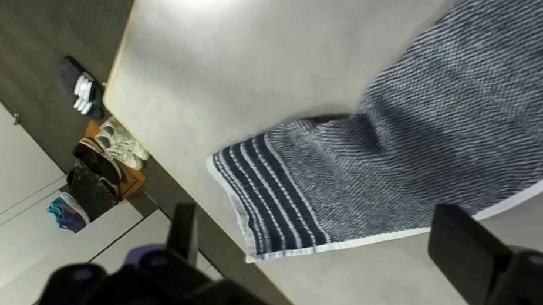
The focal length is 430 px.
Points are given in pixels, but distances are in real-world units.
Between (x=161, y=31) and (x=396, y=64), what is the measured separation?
27.3cm

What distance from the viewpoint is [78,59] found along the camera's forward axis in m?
2.005

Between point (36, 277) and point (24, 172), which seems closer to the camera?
point (36, 277)

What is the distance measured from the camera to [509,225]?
1.302ft

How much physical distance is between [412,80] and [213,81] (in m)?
0.221

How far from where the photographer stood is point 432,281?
18.63 inches

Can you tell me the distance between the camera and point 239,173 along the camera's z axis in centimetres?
50.9

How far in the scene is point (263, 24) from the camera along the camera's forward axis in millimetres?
427

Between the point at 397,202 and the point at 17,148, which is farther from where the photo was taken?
the point at 17,148

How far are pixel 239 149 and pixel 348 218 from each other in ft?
0.476

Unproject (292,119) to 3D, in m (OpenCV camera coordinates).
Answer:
(0.021, -0.035, 0.463)

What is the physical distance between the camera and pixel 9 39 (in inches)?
89.70

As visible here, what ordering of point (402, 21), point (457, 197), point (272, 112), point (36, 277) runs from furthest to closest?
point (36, 277) → point (272, 112) → point (457, 197) → point (402, 21)

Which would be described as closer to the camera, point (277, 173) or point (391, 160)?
point (391, 160)

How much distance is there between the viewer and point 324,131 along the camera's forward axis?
0.410 meters

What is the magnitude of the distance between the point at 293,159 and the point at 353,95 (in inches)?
3.54

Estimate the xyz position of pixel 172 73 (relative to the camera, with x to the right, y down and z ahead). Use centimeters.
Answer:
(-12.2, -9.8, 52.6)

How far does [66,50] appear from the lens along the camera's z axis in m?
2.024

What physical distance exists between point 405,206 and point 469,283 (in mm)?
274

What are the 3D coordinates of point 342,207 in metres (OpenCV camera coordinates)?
(0.072, 0.056, 0.445)

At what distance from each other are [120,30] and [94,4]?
0.522 feet

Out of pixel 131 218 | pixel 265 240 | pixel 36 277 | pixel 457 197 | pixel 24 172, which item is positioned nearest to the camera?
pixel 457 197

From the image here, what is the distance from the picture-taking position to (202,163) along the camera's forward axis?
0.578 metres
